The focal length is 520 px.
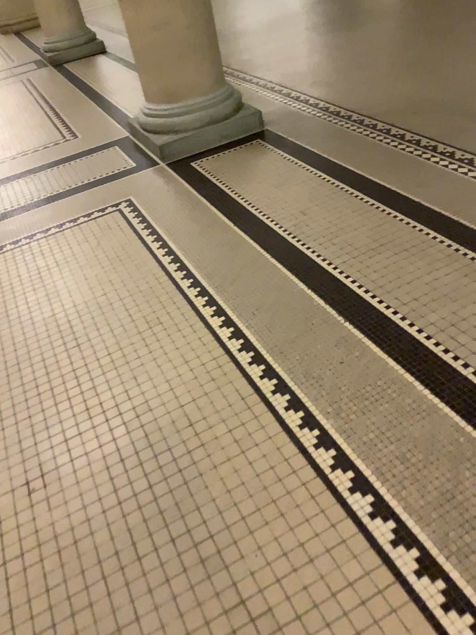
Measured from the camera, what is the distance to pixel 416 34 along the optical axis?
14.9ft

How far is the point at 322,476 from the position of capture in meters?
1.36

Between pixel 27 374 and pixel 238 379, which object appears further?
pixel 27 374

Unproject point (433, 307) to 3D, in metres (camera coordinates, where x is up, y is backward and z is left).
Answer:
(0.01, -1.79, -0.67)

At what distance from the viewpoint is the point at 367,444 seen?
1413mm

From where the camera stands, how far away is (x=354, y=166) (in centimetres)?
280

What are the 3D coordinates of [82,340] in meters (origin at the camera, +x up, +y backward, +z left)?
(-0.11, -2.01, 0.60)

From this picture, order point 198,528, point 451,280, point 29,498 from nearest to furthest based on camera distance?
1. point 198,528
2. point 29,498
3. point 451,280

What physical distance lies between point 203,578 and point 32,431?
782mm

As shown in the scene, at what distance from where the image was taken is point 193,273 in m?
2.23

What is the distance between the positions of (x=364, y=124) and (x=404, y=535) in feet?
8.90

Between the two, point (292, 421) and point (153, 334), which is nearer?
point (292, 421)

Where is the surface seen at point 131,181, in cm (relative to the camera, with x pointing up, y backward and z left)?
(79, -320, 64)

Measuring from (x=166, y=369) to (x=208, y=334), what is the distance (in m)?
0.21

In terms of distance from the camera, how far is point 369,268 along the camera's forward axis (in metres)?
2.05

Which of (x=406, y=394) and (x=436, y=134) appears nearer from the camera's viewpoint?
(x=406, y=394)

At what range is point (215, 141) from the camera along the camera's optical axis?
11.0 ft

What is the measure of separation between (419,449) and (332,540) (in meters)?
0.34

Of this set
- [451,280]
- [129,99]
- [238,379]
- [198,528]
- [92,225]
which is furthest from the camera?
[129,99]

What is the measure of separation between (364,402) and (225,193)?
1.61m

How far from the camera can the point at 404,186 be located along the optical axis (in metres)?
2.53

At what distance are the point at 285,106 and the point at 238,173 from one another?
1125mm

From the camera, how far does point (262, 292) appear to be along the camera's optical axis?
204 centimetres
